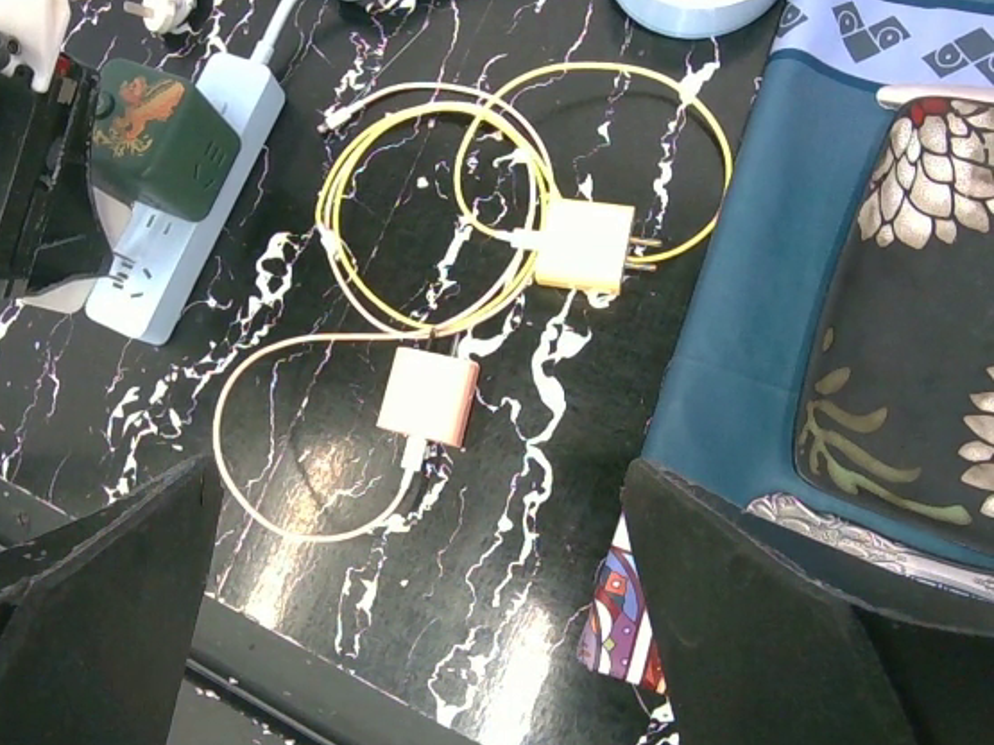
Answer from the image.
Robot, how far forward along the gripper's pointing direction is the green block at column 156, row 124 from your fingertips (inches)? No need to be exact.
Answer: 9
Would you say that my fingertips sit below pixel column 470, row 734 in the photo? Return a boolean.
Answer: false
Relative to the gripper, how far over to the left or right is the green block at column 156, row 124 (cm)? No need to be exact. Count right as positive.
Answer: -13
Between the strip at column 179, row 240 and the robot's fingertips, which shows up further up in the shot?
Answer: the strip at column 179, row 240
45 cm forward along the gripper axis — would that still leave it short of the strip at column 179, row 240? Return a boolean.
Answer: false
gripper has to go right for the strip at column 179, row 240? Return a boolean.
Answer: false
